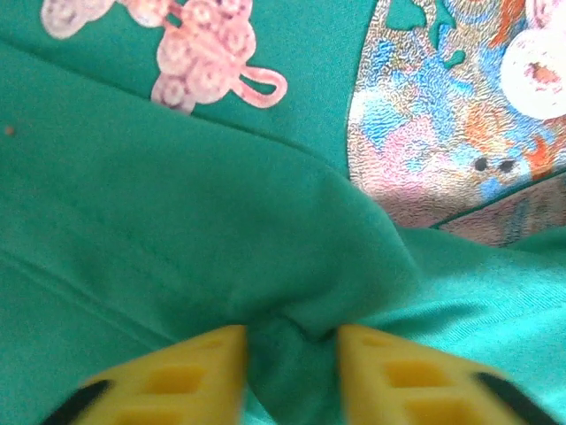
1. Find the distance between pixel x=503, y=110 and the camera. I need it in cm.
about 9.7 cm
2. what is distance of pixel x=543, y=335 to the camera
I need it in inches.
about 3.7 in
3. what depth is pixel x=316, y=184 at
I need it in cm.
about 8.4 cm
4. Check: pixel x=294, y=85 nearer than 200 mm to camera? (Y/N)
Y
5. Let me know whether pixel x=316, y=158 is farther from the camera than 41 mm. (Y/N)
Y
